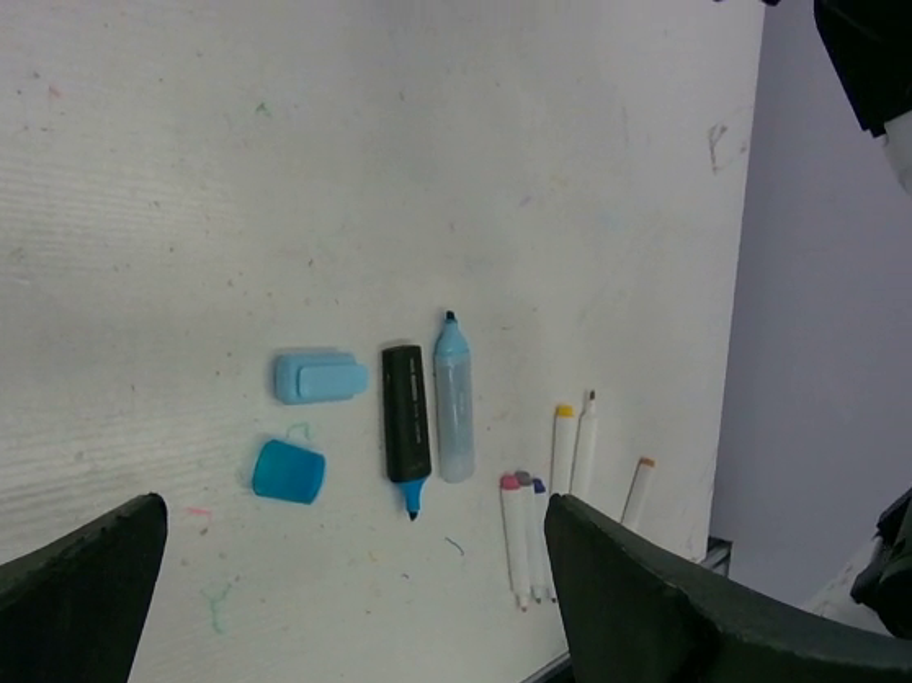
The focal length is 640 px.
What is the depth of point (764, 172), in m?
0.685
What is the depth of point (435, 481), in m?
0.389
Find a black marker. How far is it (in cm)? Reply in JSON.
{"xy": [409, 464], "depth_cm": 35.0}
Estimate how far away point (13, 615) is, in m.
0.085
